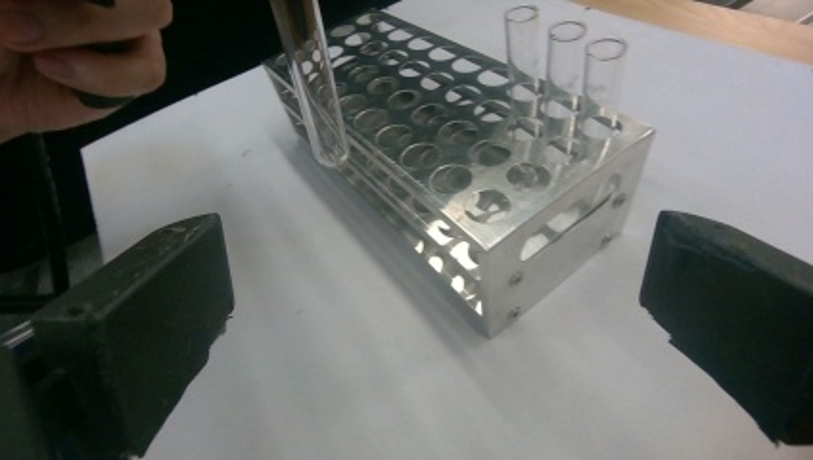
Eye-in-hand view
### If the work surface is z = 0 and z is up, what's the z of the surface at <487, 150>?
Around 7.3 cm.

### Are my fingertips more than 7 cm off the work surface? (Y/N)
Y.

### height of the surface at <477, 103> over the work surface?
Around 7.4 cm.

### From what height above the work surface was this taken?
Around 20.1 cm.

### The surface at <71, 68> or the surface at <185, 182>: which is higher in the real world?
The surface at <71, 68>.

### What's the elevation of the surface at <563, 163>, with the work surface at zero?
Around 7.4 cm.

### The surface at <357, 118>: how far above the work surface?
Around 7.2 cm.

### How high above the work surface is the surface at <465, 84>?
Around 7.3 cm.

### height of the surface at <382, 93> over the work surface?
Around 7.2 cm.

